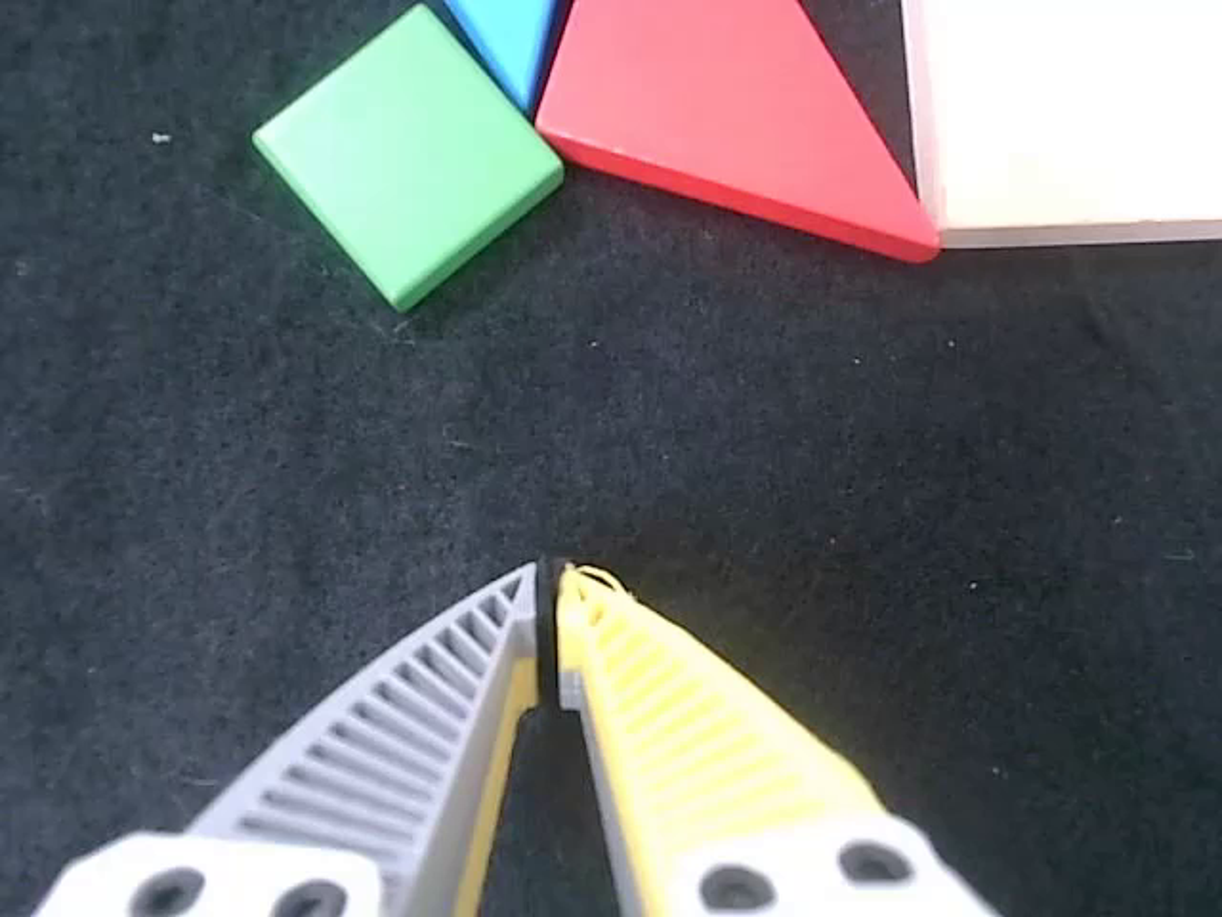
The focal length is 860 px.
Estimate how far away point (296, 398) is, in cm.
13.5
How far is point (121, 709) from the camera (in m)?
0.130
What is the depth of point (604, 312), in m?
0.137
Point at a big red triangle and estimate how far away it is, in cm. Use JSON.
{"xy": [737, 104], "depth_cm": 13.4}
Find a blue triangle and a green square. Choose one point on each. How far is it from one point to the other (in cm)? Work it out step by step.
Blue triangle: pixel (508, 35), depth ≈ 13.4 cm
Green square: pixel (411, 153), depth ≈ 13.1 cm
Gap in the image plane ≈ 2.4 cm
Depth gap = 13.4 - 13.1 = 0.3 cm
Straight-line distance = sqrt(gap in the image plane^2 + depth gap^2) = sqrt(2.4^2 + 0.3^2) = 2.4 cm
